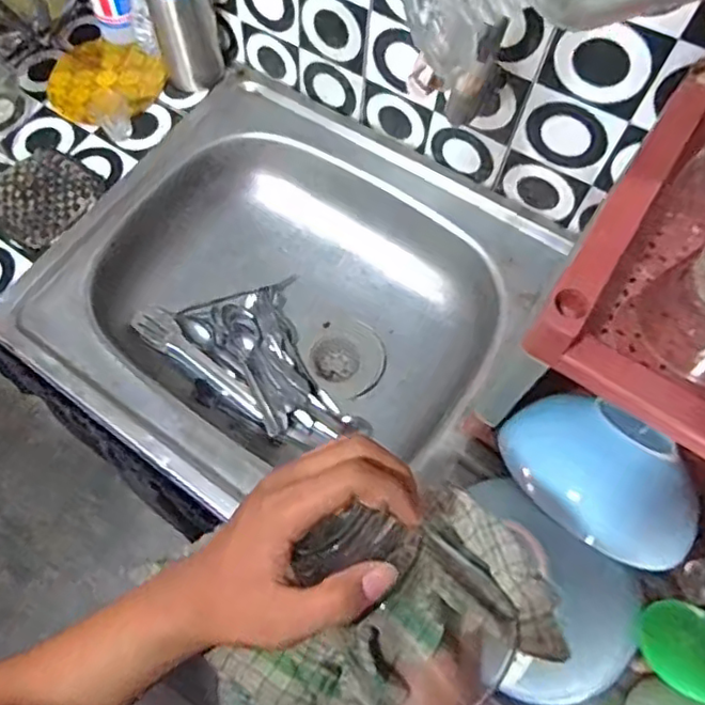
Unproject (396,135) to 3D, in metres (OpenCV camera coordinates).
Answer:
(0.058, -0.293, 0.848)

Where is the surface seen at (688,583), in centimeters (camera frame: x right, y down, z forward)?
(27.1, 18.5, 58.4)

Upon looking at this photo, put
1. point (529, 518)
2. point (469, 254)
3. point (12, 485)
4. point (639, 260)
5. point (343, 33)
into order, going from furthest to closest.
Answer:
point (12, 485), point (469, 254), point (343, 33), point (529, 518), point (639, 260)

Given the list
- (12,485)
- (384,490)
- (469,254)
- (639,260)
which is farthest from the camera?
(12,485)

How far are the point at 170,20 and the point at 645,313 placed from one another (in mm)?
684

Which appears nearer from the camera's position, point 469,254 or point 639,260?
point 639,260

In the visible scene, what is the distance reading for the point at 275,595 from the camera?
12.50 inches

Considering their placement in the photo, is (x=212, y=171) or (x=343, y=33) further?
(x=212, y=171)

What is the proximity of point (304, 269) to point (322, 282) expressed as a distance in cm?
3.1

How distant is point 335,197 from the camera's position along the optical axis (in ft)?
2.98

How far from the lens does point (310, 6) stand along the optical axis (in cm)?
75.6

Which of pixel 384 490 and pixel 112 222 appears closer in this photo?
pixel 384 490

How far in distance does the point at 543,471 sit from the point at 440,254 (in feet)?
1.18

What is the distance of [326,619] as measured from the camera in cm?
30.9

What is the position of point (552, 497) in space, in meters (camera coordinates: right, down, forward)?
(0.173, 0.124, 0.607)

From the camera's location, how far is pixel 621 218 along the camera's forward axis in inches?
18.90

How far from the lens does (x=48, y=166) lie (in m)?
0.85

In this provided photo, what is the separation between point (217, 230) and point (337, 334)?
23.1cm

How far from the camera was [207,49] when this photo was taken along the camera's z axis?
0.87m

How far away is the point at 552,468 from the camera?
612 millimetres

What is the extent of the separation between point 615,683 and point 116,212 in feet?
2.41

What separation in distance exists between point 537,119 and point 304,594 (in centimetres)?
57.8

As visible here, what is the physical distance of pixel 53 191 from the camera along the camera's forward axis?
82.5 cm
